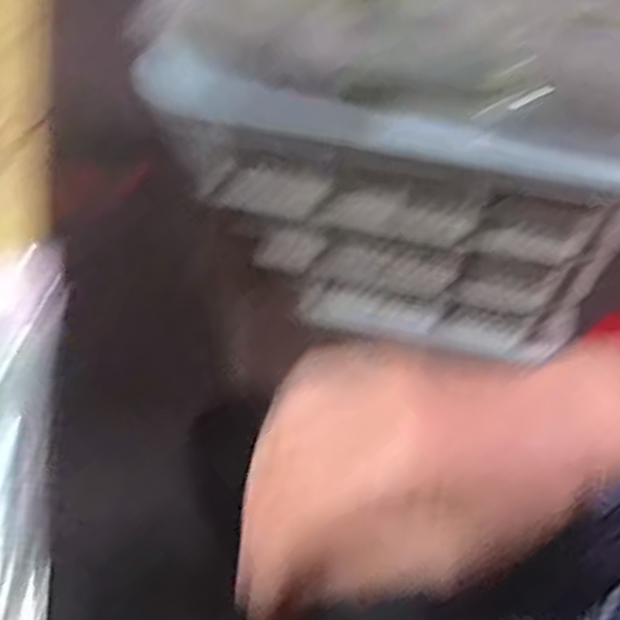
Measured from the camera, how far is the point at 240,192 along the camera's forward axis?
0.68m

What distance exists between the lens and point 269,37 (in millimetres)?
534

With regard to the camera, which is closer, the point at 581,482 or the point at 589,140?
the point at 581,482

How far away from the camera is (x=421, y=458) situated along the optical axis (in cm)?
26.0

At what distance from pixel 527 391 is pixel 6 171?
1.003ft

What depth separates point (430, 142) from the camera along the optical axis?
0.57 metres

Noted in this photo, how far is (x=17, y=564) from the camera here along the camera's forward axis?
32.0cm

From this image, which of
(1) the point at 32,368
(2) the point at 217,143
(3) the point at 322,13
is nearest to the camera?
(1) the point at 32,368

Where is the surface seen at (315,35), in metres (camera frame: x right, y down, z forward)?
(0.004, -0.195, 0.540)

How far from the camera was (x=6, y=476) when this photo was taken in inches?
12.83

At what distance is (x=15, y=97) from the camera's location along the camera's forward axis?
17.32 inches

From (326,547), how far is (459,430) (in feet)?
0.20

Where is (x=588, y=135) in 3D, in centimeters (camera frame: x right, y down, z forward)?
(20.1, -12.6, 54.9)

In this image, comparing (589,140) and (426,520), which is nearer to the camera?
(426,520)

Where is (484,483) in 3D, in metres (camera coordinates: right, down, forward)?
(0.059, 0.058, 0.265)

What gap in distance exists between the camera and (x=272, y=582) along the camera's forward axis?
275mm

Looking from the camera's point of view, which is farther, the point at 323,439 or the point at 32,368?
the point at 32,368

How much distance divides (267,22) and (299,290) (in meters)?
0.33

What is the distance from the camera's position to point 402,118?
1.862 ft

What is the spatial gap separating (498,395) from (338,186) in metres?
0.42

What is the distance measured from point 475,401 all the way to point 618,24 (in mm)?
394

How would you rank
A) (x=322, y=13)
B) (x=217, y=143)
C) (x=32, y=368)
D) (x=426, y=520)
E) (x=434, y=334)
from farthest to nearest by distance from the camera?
(x=434, y=334) > (x=217, y=143) > (x=322, y=13) > (x=32, y=368) > (x=426, y=520)
